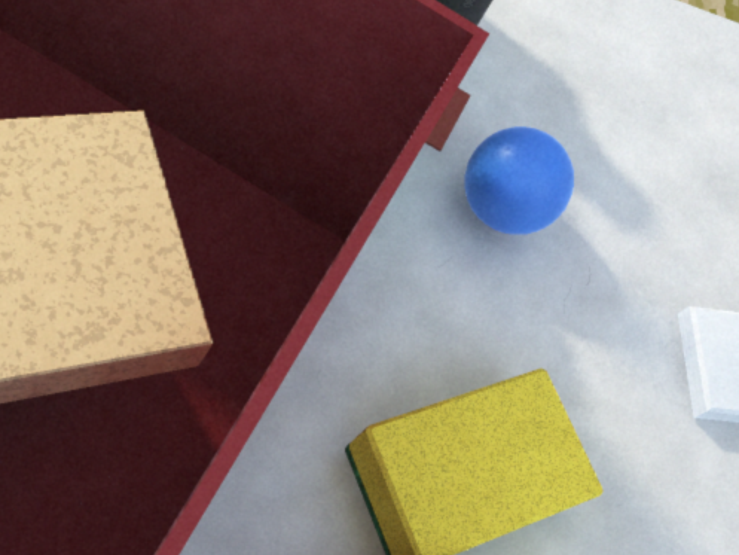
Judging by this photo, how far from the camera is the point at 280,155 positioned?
0.456m

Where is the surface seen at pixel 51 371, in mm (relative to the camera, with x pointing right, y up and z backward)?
(-99, -29, -289)

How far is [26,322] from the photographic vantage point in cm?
29.2

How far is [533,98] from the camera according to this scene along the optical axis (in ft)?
1.879

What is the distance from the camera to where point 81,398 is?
0.414m

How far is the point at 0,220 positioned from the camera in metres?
0.303

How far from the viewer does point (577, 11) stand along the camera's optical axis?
61.6cm

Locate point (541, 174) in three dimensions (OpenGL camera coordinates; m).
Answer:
(0.086, 0.051, -0.479)

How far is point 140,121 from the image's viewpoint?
1.122 feet

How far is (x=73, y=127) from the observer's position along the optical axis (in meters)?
0.330

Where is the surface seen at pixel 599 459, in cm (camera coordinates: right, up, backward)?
(11.6, -9.2, -48.4)

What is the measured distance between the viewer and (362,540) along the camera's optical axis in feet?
1.408
